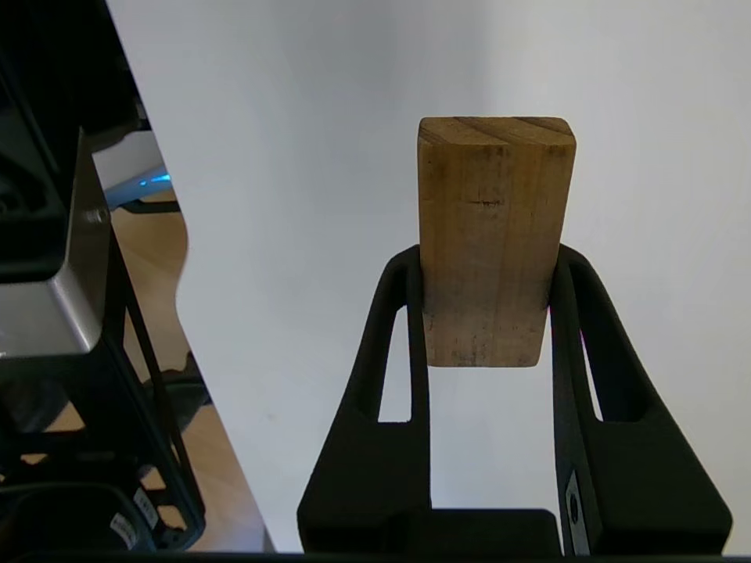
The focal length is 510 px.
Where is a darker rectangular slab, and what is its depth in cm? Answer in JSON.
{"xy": [491, 235], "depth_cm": 10.2}
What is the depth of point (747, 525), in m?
0.459
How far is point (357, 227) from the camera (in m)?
0.308
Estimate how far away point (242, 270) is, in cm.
31.8
